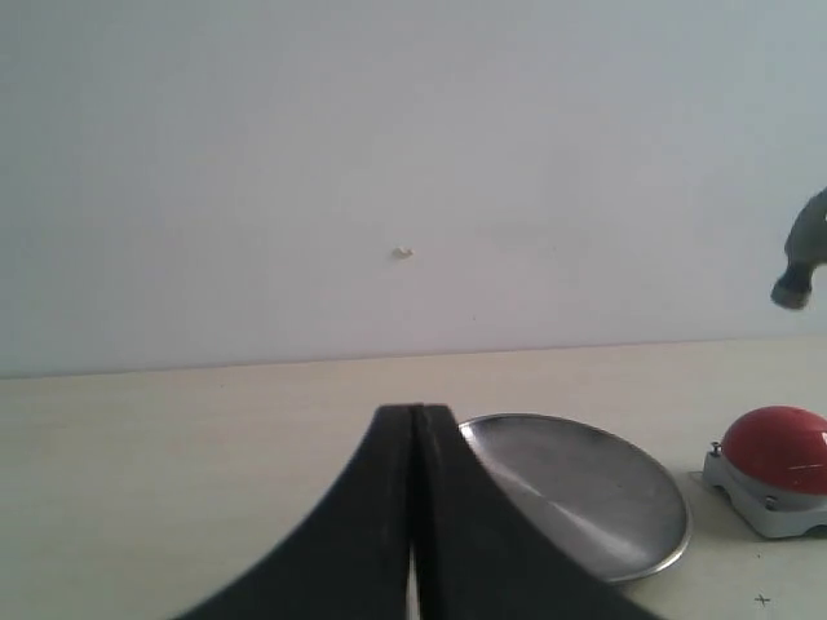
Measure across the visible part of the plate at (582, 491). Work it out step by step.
Actual span ≈ 19.0 cm
Edges: (495, 415), (677, 560)
Apparent span = √((677 − 495)² + (560 − 415)²) = 233 px
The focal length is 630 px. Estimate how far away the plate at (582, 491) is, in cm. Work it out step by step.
Distance from the camera = focal length × actual span / apparent span = 630 × 19.0 / 233 = 51.4 cm
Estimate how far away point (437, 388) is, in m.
0.664
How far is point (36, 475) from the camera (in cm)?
50.3
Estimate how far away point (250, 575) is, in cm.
6.6
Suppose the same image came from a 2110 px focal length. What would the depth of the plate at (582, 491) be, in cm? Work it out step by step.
Distance from the camera = focal length × actual span / apparent span = 2110 × 19.0 / 233 = 172.1 cm
